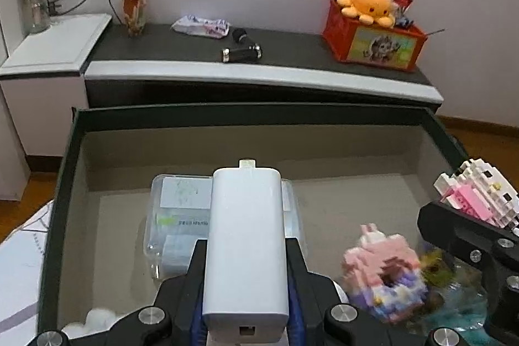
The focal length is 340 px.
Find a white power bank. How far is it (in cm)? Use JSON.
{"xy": [246, 246], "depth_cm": 9.2}
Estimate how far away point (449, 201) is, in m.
0.128
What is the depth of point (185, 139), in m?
0.234
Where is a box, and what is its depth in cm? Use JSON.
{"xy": [251, 118], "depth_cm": 23.7}
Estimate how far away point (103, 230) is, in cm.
20.6
